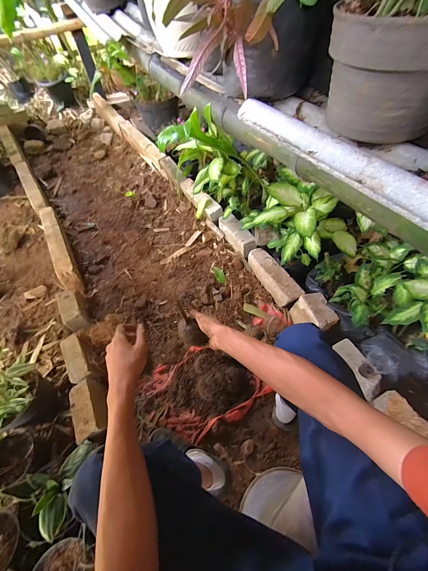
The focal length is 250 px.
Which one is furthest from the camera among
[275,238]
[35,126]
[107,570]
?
[35,126]

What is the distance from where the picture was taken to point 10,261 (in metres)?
1.34

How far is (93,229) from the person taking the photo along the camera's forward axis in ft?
4.68

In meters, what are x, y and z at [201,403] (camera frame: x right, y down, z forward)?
(-0.042, 0.413, 0.860)

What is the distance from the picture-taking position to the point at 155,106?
1.81 m

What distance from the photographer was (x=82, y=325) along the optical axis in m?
0.95

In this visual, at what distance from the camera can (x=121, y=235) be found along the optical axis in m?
1.42

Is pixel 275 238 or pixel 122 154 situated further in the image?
pixel 122 154

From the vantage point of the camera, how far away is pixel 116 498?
0.32 meters

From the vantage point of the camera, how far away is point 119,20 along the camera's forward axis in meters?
1.16

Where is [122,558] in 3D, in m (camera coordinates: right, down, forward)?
(-0.104, 0.310, 0.279)

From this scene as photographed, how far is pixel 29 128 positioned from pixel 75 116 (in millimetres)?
371

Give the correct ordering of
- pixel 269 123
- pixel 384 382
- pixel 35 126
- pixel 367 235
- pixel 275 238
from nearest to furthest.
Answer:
pixel 269 123, pixel 384 382, pixel 367 235, pixel 275 238, pixel 35 126

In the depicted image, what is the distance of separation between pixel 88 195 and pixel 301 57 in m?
1.51

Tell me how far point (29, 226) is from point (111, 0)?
1246mm

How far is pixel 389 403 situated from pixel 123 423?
743mm

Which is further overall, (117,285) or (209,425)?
(117,285)

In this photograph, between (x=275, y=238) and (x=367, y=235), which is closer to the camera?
(x=367, y=235)

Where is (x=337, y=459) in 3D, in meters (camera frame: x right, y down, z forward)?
(0.198, 0.279, 0.394)

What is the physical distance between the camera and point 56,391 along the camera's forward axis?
3.071 feet

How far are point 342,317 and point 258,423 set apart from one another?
46.7cm

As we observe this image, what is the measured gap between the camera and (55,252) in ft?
3.80

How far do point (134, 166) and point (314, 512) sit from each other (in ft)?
6.40
